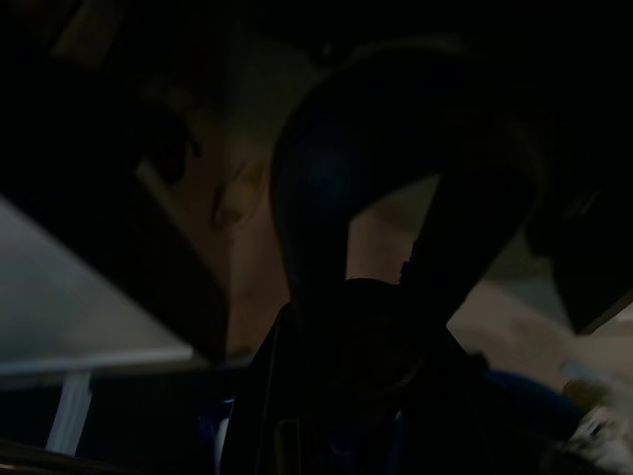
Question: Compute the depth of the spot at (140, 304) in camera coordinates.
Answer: approx. 0.616 m

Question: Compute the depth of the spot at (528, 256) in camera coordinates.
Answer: approx. 0.882 m

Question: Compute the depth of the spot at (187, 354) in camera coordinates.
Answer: approx. 0.810 m

